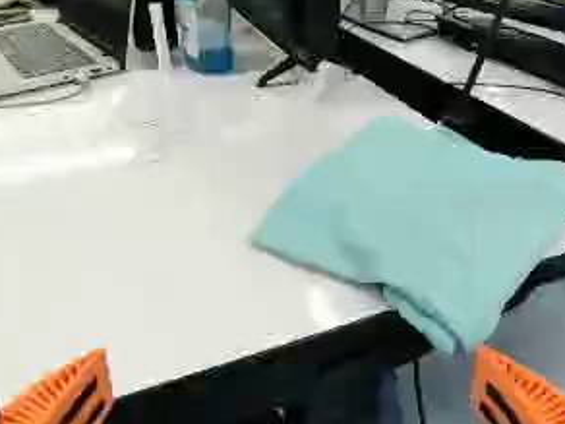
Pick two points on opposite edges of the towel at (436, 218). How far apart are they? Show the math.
Real size ≈ 21.2 cm
Opposite edges: (325, 155), (529, 271)
Apparent size = √((529 − 325)² + (271 − 155)²) = 235 px
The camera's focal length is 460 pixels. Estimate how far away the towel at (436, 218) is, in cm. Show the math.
Depth = focal length × real size / apparent size = 460 × 21.2 / 235 = 41.5 cm
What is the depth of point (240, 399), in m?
0.309
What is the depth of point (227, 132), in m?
0.530
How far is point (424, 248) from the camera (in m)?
0.363
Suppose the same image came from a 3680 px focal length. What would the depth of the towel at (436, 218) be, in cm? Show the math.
Depth = focal length × real size / apparent size = 3680 × 21.2 / 235 = 332.0 cm
